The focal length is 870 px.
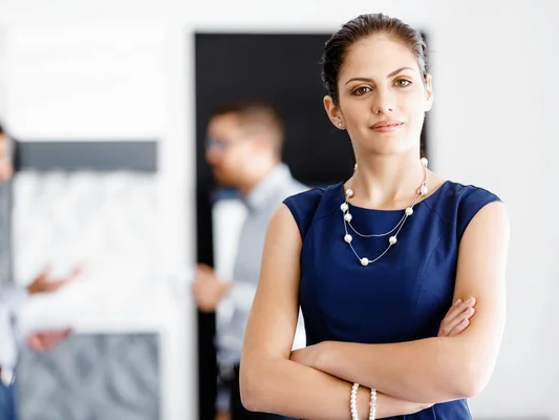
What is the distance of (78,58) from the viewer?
3.89 meters

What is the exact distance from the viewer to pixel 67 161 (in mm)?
3879

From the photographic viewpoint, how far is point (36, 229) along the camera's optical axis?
385cm

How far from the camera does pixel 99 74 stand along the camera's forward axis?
390 cm

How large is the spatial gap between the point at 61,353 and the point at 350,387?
2.42m

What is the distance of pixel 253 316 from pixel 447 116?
7.90 feet

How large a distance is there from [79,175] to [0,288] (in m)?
0.60

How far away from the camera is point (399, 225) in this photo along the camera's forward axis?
1762 mm

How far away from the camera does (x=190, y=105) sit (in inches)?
154

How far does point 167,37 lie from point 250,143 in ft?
1.98

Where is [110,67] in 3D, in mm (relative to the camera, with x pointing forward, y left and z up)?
(3909, 759, 639)

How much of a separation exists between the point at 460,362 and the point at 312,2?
264 centimetres

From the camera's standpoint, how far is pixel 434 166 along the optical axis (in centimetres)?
400

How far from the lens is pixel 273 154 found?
154 inches

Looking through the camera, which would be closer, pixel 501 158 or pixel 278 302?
pixel 278 302

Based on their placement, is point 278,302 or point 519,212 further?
point 519,212

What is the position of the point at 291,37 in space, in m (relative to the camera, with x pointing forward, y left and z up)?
(3.95, -0.05, 0.78)

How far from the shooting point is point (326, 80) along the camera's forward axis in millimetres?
1881

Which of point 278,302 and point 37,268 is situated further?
point 37,268

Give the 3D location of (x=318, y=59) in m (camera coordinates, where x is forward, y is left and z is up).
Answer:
(3.93, -0.18, 0.68)

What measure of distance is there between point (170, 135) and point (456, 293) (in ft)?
7.88
